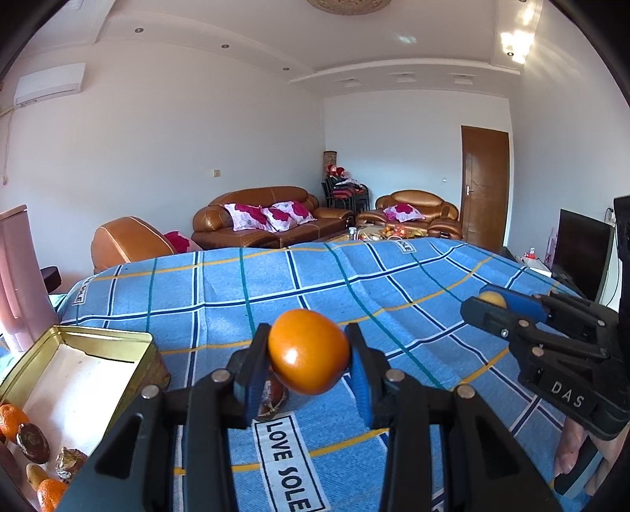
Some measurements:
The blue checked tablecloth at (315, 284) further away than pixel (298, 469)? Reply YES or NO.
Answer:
YES
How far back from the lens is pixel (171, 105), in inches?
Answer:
That's 72.2 in.
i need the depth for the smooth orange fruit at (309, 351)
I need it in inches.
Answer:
About 3.6 in from the camera.
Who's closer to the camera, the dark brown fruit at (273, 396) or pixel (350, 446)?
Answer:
Pretty sure it's pixel (350, 446).
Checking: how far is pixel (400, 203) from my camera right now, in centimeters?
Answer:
I'd estimate 347.1 cm.
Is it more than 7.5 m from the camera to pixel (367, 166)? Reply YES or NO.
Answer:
NO
